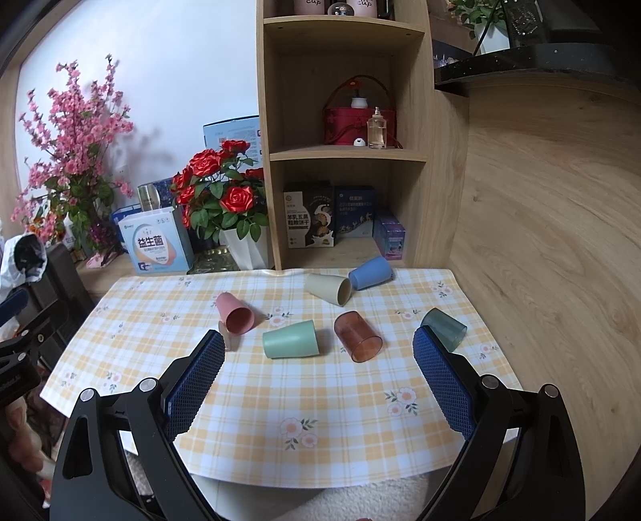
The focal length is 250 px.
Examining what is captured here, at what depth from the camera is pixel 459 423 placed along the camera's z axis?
2.42 inches

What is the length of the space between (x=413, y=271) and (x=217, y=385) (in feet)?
2.030

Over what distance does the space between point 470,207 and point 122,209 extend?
142.8 centimetres

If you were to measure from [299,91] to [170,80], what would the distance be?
0.575m

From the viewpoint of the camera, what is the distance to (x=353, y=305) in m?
0.621

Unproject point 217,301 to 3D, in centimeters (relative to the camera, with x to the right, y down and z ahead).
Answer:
(-24.5, 8.8, 57.7)

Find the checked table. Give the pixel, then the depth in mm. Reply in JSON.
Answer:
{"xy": [248, 401], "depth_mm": 395}

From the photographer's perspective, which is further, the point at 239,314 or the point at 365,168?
the point at 365,168

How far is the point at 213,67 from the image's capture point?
0.683 meters

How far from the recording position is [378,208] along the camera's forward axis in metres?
0.969

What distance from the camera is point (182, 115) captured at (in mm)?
782

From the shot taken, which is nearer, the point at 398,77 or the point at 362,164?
the point at 398,77

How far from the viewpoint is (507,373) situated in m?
0.385

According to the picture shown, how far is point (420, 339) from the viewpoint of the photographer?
10.4 cm

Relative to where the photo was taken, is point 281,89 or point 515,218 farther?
point 281,89

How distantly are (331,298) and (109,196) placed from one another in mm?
1194

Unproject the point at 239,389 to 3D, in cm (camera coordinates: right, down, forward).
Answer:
(-14.6, 23.6, 41.7)

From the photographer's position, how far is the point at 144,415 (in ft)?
0.170
